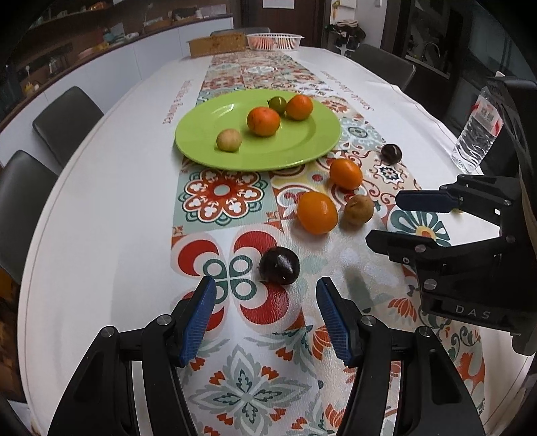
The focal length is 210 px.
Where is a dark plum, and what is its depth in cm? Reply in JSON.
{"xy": [279, 265], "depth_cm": 13.7}
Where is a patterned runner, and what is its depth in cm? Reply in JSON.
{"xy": [235, 386], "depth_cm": 11.1}
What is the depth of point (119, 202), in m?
0.199
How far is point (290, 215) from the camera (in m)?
0.185
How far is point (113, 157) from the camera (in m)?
0.251
